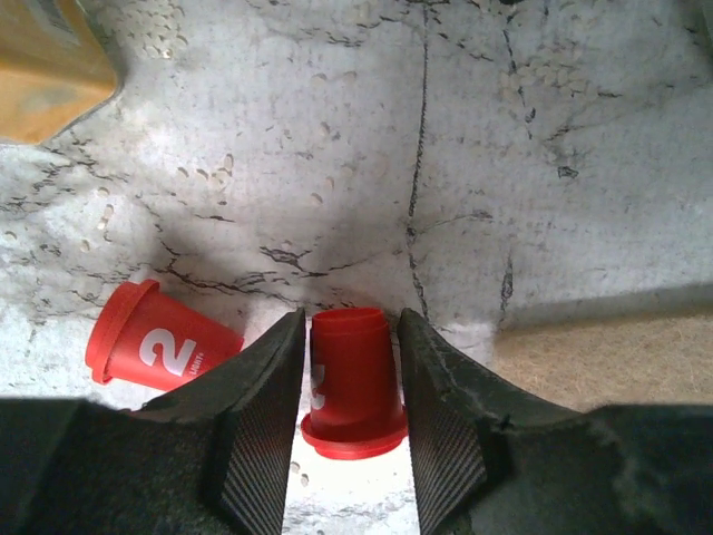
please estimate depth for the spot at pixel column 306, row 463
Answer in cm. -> Its depth is about 17.2 cm.
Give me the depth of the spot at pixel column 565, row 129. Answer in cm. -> 13.6 cm, roughly.
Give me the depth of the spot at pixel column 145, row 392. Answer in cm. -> Depth: 17.1 cm.
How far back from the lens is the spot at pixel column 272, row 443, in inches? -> The camera is 3.5 in from the spot at pixel column 272, row 443.
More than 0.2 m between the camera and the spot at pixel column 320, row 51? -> Nope
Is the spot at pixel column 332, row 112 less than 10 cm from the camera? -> Nope
